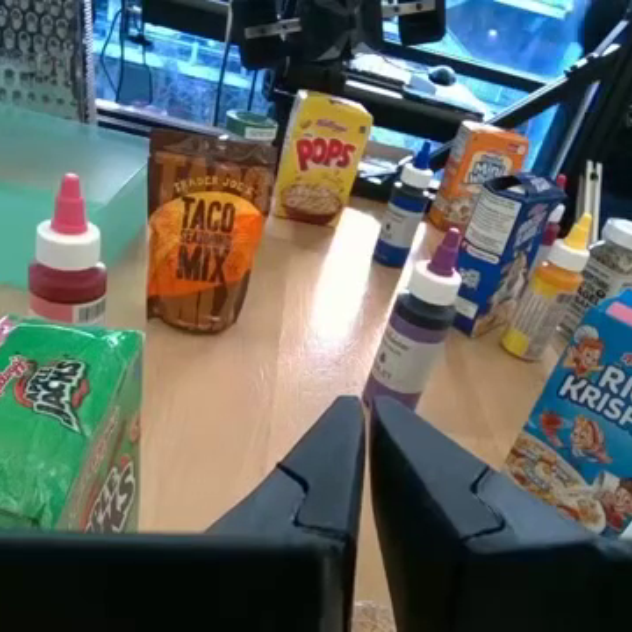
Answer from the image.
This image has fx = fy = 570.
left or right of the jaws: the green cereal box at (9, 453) left
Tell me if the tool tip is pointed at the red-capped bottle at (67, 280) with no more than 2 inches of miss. no
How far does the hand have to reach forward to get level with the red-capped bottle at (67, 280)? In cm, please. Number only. 15.0
